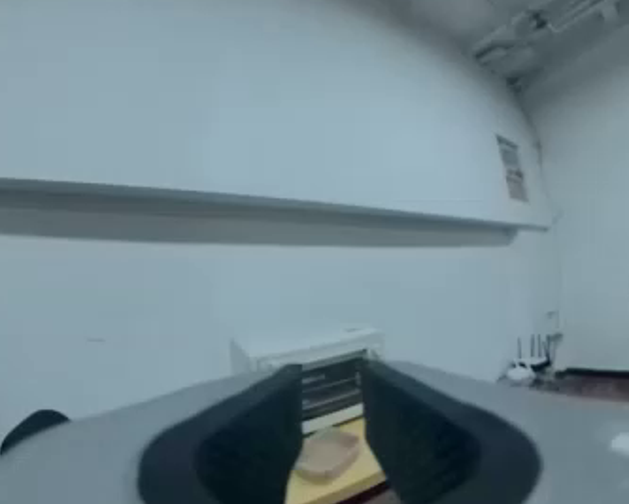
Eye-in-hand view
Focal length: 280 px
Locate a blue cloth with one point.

No blue cloth in view

point [129, 212] further than 0.4 metres from cam

Yes

